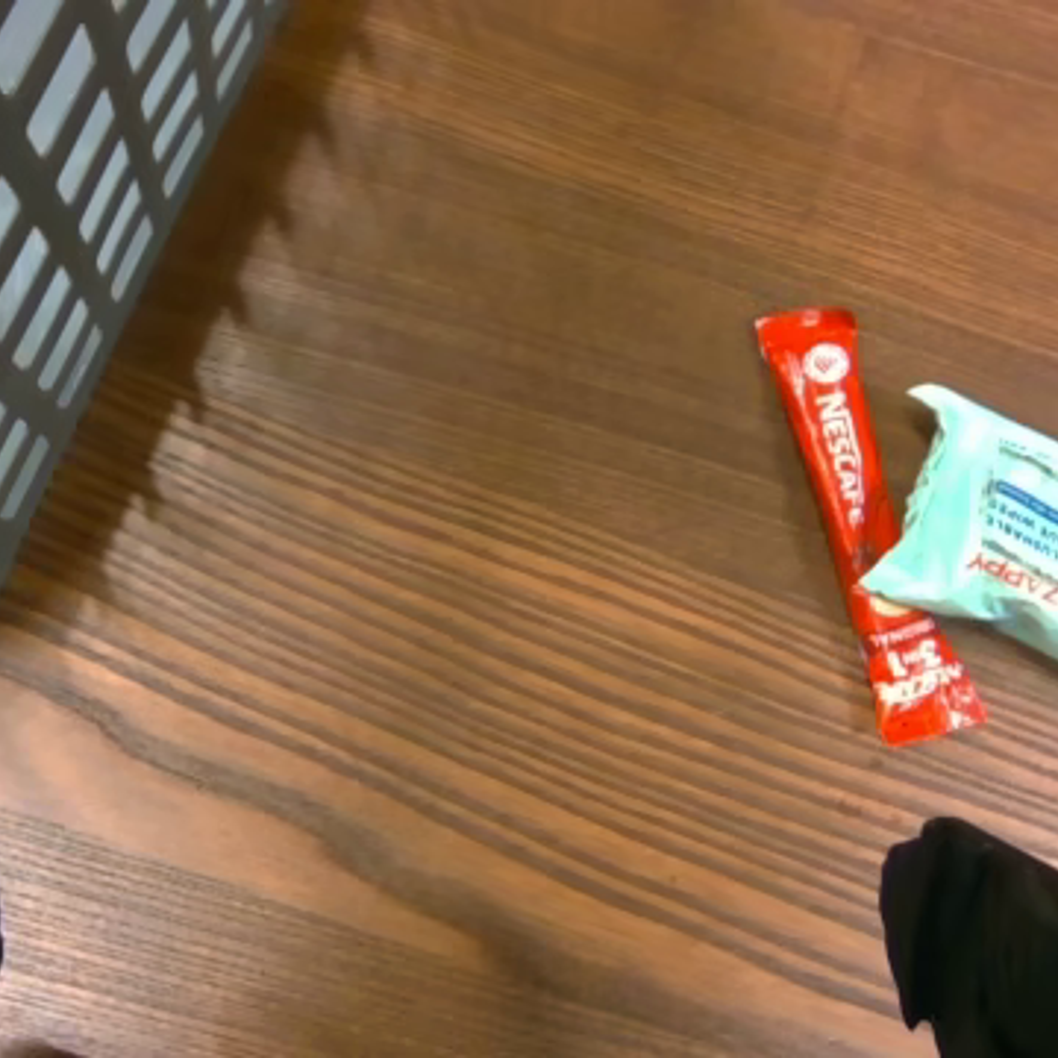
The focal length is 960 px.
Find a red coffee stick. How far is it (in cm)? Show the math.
Pixel: (809, 339)
Edge pixels: (804, 308), (935, 732)
Apparent size = sqrt((935 - 804)**2 + (732 - 308)**2) = 444 px
Real size ~ 15.2 cm
Depth = focal length * real size / apparent size = 960 * 15.2 / 444 = 32.9 cm
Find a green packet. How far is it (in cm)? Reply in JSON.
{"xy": [1050, 548], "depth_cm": 30.6}
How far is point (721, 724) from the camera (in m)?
0.323
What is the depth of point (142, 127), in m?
0.252
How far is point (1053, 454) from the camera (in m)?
0.315
